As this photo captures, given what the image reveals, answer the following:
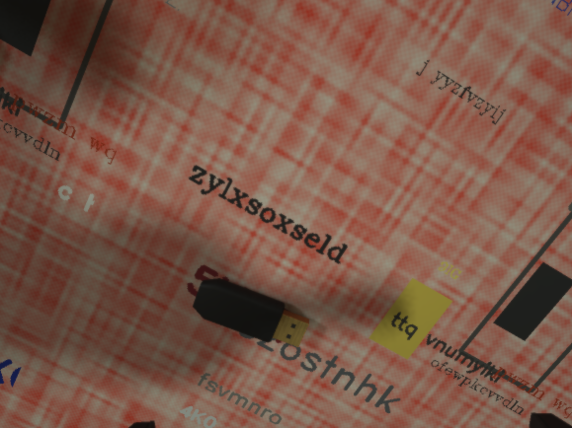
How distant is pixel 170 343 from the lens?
16.7 centimetres

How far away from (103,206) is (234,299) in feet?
0.212

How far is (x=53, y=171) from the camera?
0.499ft

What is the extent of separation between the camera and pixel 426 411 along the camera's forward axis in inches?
6.56

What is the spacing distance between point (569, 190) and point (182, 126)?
14.9 cm

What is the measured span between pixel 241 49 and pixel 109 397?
0.538 feet

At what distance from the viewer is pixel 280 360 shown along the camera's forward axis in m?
0.165

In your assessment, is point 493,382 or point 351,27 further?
point 493,382

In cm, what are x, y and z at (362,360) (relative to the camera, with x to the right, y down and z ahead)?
(3.3, 6.4, 16.3)

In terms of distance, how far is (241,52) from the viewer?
0.136 metres

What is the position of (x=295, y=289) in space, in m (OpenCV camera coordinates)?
(0.004, 0.032, 0.157)

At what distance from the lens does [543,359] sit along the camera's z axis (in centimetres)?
15.6

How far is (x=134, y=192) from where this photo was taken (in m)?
0.152

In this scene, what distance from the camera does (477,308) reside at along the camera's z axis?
0.153 meters

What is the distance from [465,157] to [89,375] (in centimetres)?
18.7
